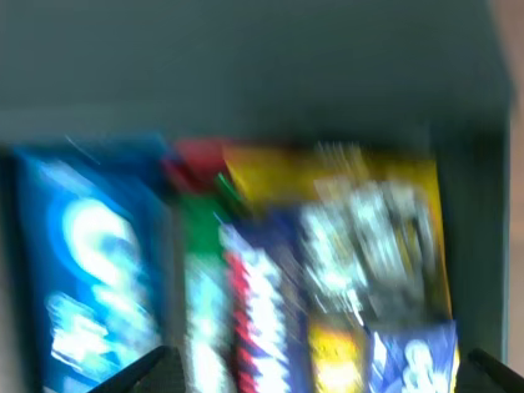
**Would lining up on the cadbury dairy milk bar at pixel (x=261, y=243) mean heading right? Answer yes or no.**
no

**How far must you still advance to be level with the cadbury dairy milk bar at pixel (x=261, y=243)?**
About 0.073 m, forward only.

